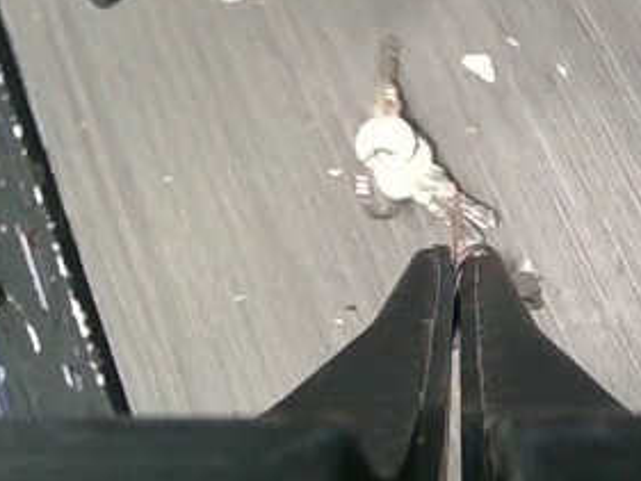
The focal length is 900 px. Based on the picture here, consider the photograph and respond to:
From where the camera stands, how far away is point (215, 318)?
0.339m

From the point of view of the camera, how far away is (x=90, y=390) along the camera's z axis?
381 mm

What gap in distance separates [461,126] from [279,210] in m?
0.077

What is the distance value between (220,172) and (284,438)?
301mm

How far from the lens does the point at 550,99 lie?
254 millimetres

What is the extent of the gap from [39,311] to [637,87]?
0.268 m

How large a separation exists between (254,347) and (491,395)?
24.7 centimetres

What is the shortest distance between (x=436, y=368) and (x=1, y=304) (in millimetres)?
351

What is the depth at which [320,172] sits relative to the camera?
0.307 m

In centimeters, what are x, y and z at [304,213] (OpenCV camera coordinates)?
(-0.5, -1.0, 31.2)

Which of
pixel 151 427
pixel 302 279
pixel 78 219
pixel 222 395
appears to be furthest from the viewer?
pixel 78 219

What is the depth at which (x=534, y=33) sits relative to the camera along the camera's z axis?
0.256 m

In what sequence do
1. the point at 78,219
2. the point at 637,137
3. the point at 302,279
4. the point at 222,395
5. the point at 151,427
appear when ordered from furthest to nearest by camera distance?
the point at 78,219
the point at 222,395
the point at 302,279
the point at 637,137
the point at 151,427

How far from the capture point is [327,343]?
308mm

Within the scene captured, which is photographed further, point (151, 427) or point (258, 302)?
point (258, 302)

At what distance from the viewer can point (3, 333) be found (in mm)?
415

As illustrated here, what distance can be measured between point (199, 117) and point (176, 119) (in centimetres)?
1.2

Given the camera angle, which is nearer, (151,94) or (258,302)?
(258,302)

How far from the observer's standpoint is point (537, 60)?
25.6cm

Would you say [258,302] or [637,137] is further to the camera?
[258,302]

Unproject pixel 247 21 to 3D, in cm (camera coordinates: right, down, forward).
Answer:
(-2.6, -7.9, 32.4)

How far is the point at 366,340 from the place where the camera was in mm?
105

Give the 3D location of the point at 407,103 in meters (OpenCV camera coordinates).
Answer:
(0.028, -0.044, 0.285)
